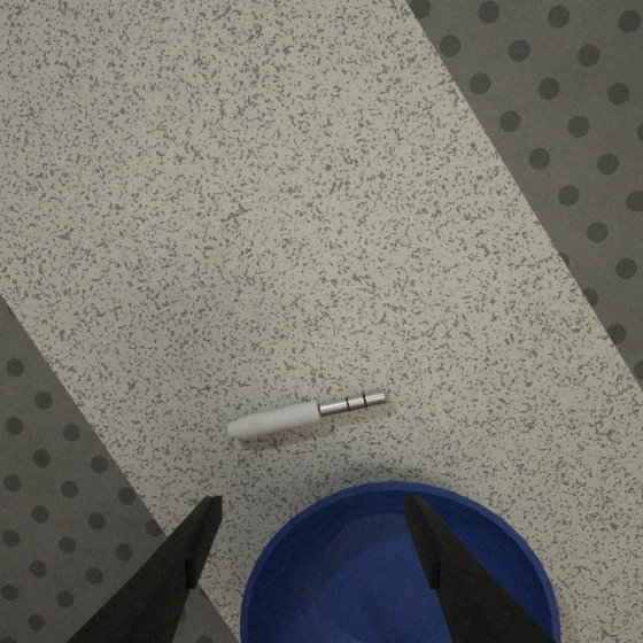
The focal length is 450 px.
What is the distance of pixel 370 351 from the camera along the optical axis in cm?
19.8

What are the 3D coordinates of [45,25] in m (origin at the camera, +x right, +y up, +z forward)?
(-0.118, 0.127, 0.192)

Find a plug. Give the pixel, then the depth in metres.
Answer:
(301, 415), 0.192 metres

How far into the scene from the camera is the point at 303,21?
0.19m

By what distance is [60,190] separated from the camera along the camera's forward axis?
0.20 m

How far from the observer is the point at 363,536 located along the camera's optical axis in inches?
7.94

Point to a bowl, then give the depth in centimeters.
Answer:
(378, 571), 20.3 centimeters

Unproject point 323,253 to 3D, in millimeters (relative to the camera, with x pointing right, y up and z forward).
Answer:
(1, 30, 195)

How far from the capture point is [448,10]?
0.605ft

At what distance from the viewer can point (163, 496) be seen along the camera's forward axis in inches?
8.23

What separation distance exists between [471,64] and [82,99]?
0.17m

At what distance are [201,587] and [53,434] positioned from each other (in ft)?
0.33

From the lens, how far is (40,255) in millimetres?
201

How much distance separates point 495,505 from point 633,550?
0.210ft

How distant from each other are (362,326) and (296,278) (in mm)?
36

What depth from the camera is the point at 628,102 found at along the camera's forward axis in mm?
184
